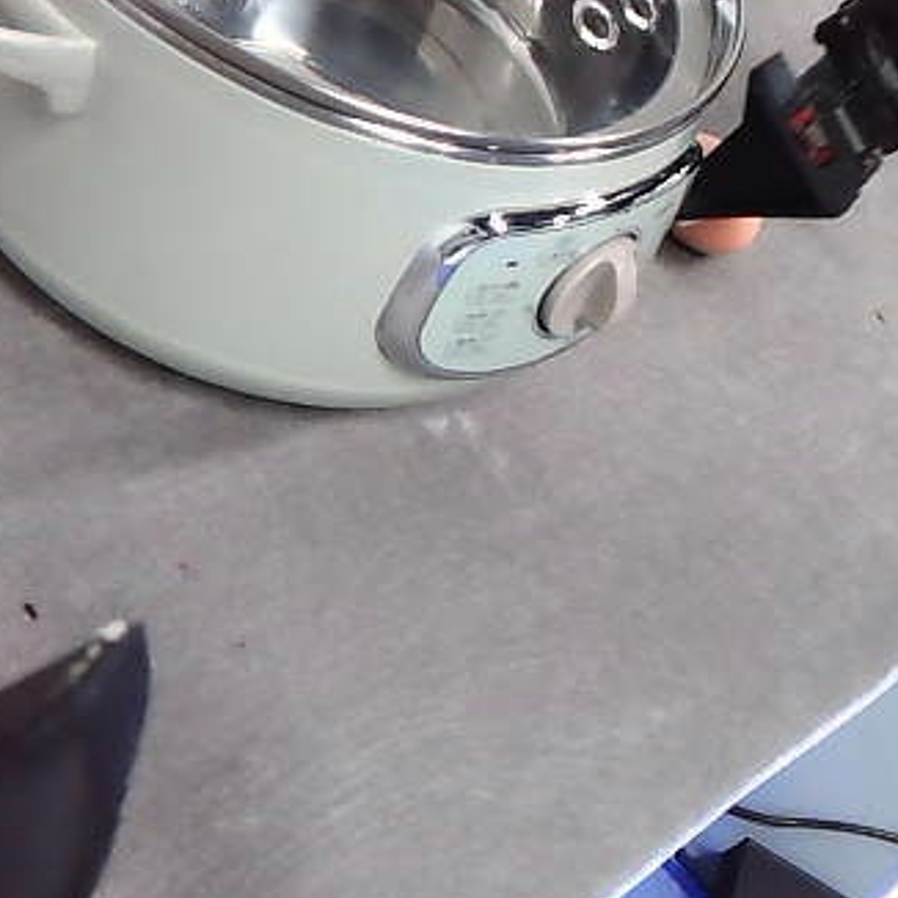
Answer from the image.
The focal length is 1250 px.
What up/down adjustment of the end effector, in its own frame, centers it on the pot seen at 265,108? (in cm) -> The TCP, moving up or down in the gripper's frame to center on the pot seen at 265,108, needs to go 3.3 centimetres up.
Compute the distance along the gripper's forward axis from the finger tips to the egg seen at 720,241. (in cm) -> 41.9 centimetres more.
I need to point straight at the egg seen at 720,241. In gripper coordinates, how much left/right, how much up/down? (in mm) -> Shift 64 millimetres to the right and 50 millimetres down.
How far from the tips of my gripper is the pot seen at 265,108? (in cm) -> I'd put it at 21.3 centimetres.
